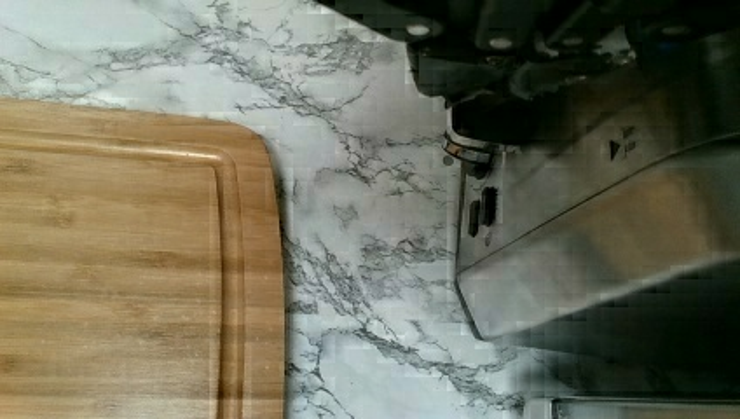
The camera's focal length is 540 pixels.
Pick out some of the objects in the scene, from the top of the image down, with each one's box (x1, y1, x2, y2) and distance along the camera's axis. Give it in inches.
- silver metal appliance: [457, 30, 740, 367], 5.6 in
- wooden cutting board: [0, 100, 284, 419], 9.0 in

